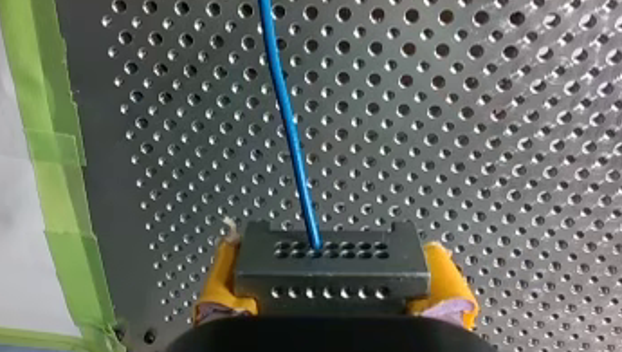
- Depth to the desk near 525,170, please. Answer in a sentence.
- The desk near 525,170 is at a depth of 36.4cm.
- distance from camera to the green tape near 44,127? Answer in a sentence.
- Seen from the camera, the green tape near 44,127 lies at a depth of 39.8cm.
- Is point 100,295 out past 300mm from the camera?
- yes
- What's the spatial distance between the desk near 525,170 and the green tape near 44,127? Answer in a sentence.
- Measured point to point, the desk near 525,170 and the green tape near 44,127 are 34.0cm apart.
